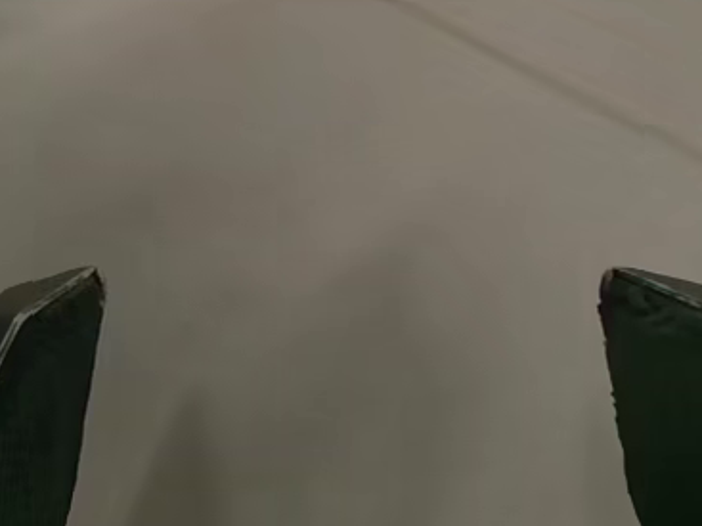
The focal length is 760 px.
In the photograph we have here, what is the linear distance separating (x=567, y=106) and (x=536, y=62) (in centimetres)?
2.0

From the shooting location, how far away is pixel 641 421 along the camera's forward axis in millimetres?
94

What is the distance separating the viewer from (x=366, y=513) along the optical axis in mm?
121

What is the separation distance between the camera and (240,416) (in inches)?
5.06

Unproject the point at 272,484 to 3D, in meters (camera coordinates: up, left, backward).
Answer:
(-0.036, 0.013, -0.123)

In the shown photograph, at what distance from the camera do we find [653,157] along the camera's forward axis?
21.3 cm

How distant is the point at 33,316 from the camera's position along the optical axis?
0.07 m

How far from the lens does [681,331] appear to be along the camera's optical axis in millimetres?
83

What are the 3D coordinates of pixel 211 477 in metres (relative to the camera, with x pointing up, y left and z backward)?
(-0.035, 0.023, -0.121)

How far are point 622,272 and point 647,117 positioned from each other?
14.4 centimetres

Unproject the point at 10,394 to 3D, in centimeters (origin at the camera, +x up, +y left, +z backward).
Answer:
(-1.2, 3.1, -6.7)

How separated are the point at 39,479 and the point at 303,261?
87 mm

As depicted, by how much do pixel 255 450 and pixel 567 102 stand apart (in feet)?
0.48

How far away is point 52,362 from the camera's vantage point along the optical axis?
0.08m

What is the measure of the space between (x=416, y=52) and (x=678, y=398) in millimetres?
157

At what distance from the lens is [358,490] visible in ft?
0.40

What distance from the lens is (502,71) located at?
0.22m
